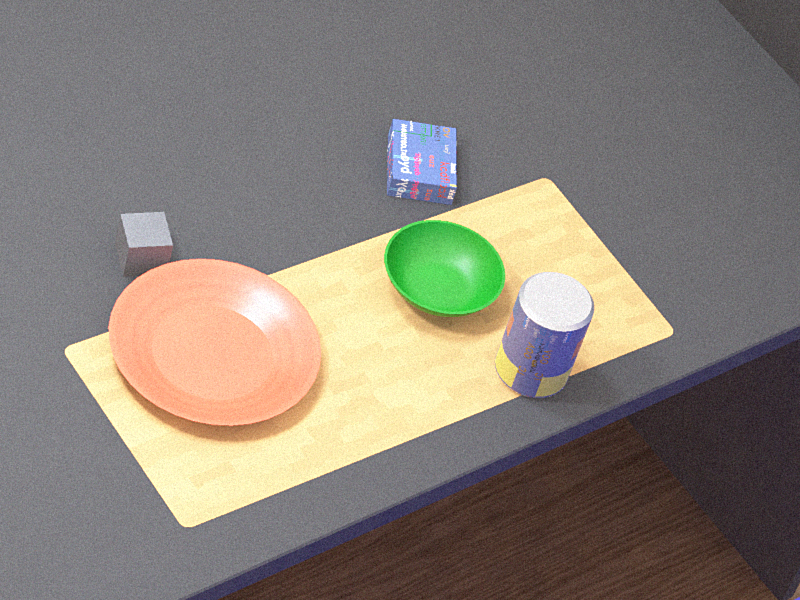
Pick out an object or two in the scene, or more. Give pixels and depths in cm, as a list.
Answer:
- bowl (444, 268): 283.0 cm
- plate (214, 342): 270.6 cm

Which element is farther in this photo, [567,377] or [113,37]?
[113,37]

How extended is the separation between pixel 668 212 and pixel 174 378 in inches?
23.35

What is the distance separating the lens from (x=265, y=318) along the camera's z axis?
273.4cm

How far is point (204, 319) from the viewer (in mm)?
2722

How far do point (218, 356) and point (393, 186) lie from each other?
0.297 metres

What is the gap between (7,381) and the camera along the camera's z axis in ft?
8.628

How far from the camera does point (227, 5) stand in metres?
3.019

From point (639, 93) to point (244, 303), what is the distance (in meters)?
0.569

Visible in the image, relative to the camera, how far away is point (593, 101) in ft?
9.972

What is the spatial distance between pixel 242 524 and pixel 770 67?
910mm

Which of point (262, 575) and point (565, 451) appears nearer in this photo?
point (262, 575)

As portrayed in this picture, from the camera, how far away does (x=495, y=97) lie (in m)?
3.012

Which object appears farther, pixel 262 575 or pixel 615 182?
pixel 615 182

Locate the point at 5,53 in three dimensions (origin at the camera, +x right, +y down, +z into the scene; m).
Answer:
(-0.405, -0.253, 2.905)

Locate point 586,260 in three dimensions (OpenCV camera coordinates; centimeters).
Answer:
(19.0, -4.0, 288.3)

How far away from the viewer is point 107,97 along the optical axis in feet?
9.496

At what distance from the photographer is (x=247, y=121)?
2.913 metres
